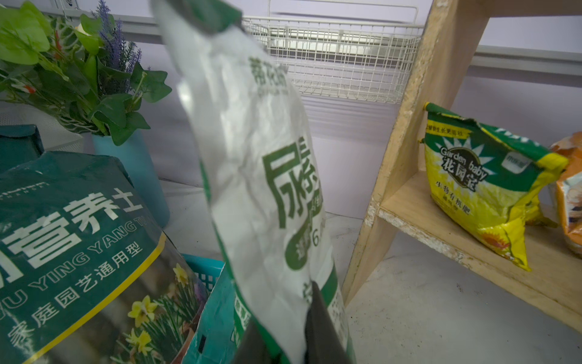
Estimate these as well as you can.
<question>how far away is the spot at pixel (x=476, y=332) from the camera in this shot</question>
<answer>The depth is 34.8 centimetres.</answer>
<question>Judging by depth only, is the spot at pixel (x=247, y=120) nearer to the viewer than the spot at pixel (x=113, y=24)? Write 1 for yes and 0 for no.</question>
<answer>1</answer>
<question>how far away is the spot at pixel (x=476, y=332) from the spot at pixel (x=423, y=219)</question>
<answer>Close to 28.4 centimetres.</answer>
<question>Can you tell how far the spot at pixel (x=125, y=69) is from the camera?</question>
<answer>About 33.1 centimetres.</answer>
<question>What's the camera depth reading for the spot at pixel (x=423, y=219)?</question>
<answer>It's roughly 23.7 centimetres from the lens.</answer>
<question>Based on this photo, what's the distance between the spot at pixel (x=108, y=242) and the spot at pixel (x=113, y=24)?</question>
<answer>~35.8 centimetres</answer>
<question>How far does the spot at pixel (x=125, y=69) sit from the spot at pixel (x=448, y=215)?</question>
<answer>About 50.0 centimetres apart.</answer>
<question>Which is the more faraway one, the spot at pixel (x=108, y=242) or the spot at pixel (x=448, y=215)?</question>
<answer>The spot at pixel (x=448, y=215), by depth.</answer>
